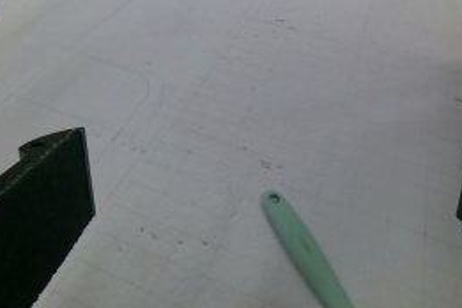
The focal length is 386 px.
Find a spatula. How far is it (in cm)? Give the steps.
Position in the image: (314, 261)
Edges: (299, 275), (326, 258)
Apparent size = √((326 − 299)² + (275 − 258)²) = 32 px
True size ≈ 1.9 cm
Distance from the camera = focal length × true size ÷ apparent size = 386 × 1.9 ÷ 32 = 22.9 cm
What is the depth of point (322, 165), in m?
0.282
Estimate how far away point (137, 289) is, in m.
0.211
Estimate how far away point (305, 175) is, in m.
0.274
